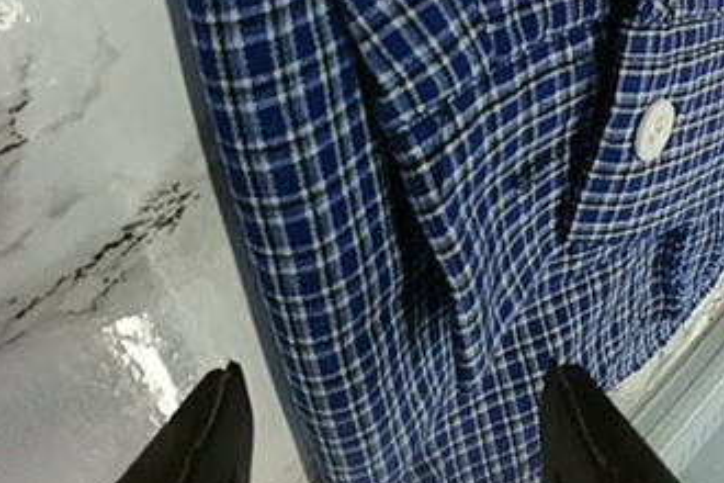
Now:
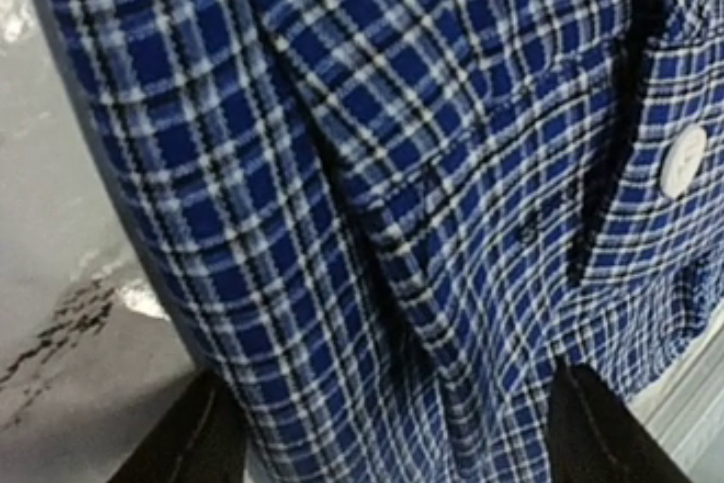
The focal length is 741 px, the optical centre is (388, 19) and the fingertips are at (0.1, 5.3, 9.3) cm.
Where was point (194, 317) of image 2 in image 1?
[252, 211]
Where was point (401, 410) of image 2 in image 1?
[410, 336]
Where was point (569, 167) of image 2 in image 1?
[557, 128]
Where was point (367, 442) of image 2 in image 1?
[380, 355]
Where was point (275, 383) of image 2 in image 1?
[310, 275]
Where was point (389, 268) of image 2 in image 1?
[411, 185]
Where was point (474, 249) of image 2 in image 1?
[479, 182]
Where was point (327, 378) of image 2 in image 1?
[353, 280]
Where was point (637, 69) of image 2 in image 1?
[614, 45]
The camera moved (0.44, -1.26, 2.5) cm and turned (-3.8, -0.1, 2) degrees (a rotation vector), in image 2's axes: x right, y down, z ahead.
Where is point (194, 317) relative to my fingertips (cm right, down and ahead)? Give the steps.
Match in image 1: (252, 211)
Lens distortion: too large to triangulate
Depth ≈ 8.0 cm
Right of the camera ≈ -2.3 cm
Down from the camera ≈ 3.5 cm
From the fingertips = (right, down, depth) - fingertips = (-2.3, 3.5, 8.0) - (0.1, 5.3, 9.3) = (-2.4, -1.8, -1.3) cm
Would closing now pinch that exact spot? no
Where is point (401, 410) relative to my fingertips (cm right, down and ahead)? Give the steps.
Match in image 1: (410, 336)
Lens distortion: too large to triangulate
Depth ≈ 10.5 cm
Right of the camera ≈ 0.2 cm
Down from the camera ≈ 6.1 cm
From the fingertips = (right, down, depth) - fingertips = (0.2, 6.1, 10.5) - (0.1, 5.3, 9.3) = (0.1, 0.8, 1.2) cm
Would closing now pinch that exact spot? maybe
